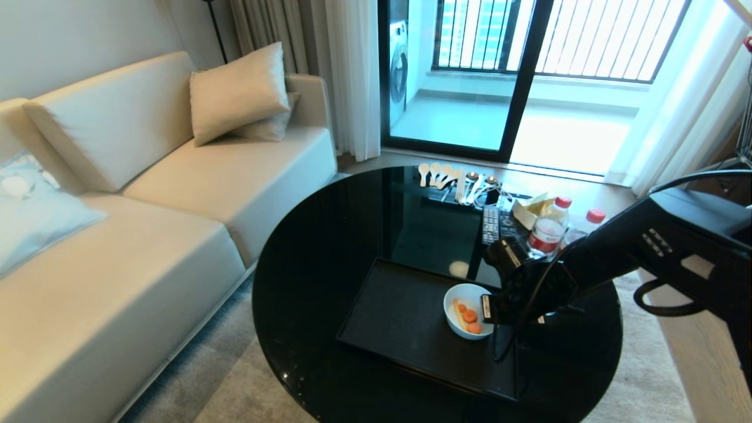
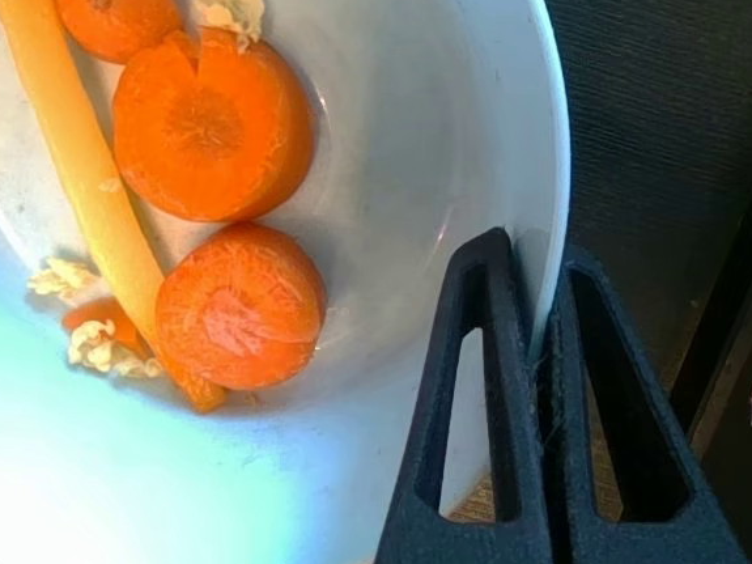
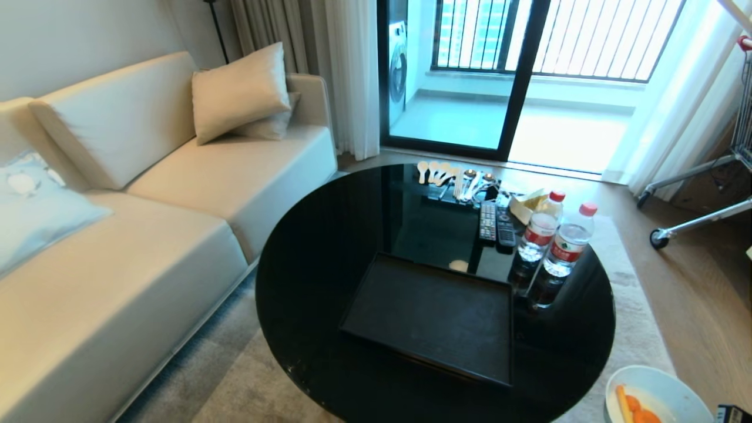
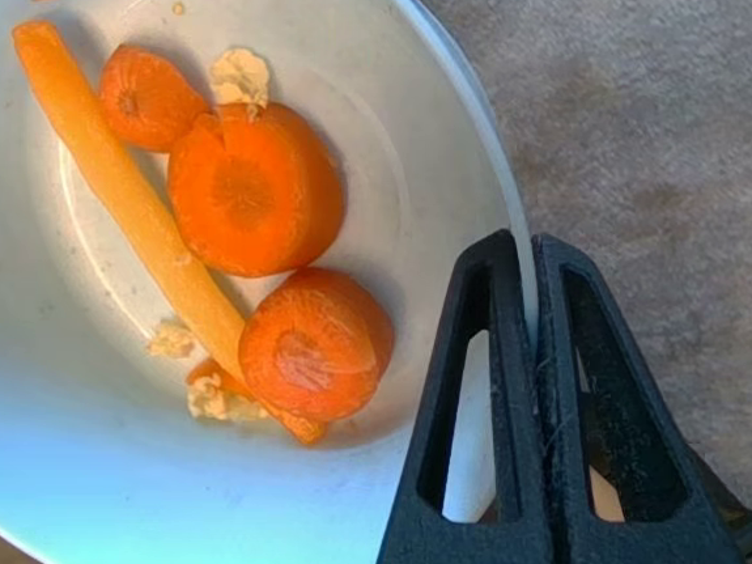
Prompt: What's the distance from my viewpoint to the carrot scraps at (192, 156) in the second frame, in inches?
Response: Approx. 5.6 inches

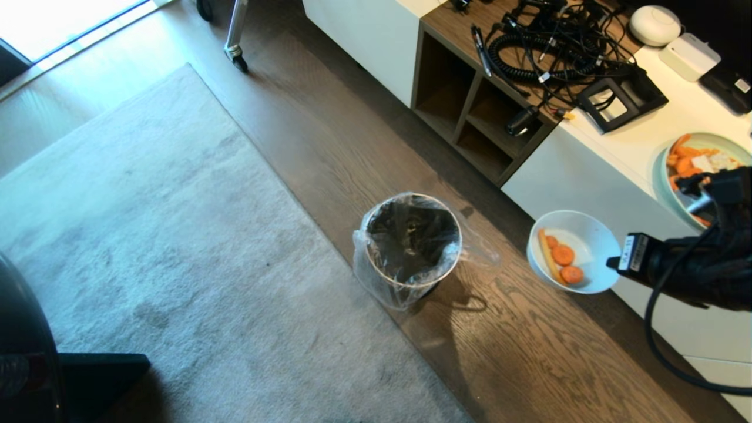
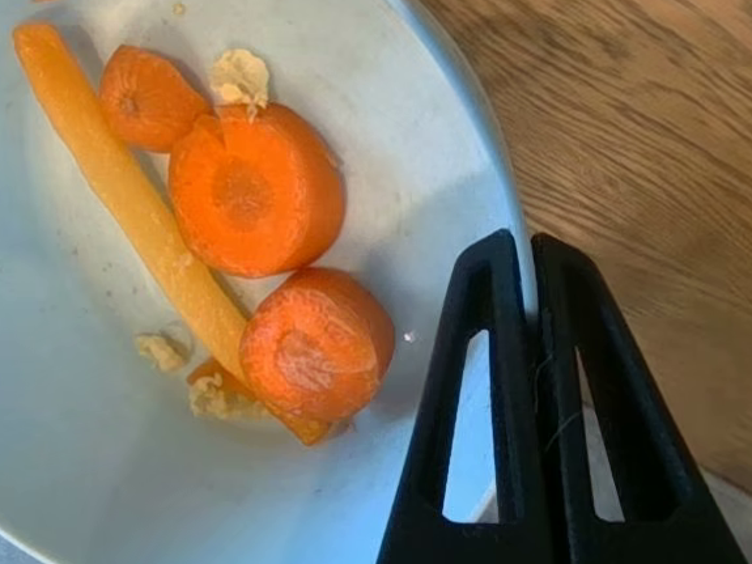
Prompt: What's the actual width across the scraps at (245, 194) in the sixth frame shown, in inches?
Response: Approx. 1.3 inches

